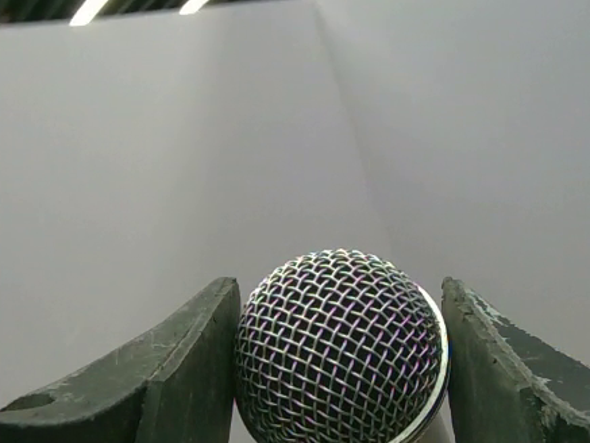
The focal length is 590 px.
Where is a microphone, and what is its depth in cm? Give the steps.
Position in the image: (342, 365)
Edges: (240, 411), (446, 388)
Size in pixels = √((446 − 240)² + (411 − 388)²) = 207 px
Physical size ≈ 4.6 cm
Distance from the camera = focal length × physical size ÷ size in pixels = 590 × 4.6 ÷ 207 = 13.1 cm
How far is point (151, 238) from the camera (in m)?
0.755
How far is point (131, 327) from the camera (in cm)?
72.1
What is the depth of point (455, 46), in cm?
73.9
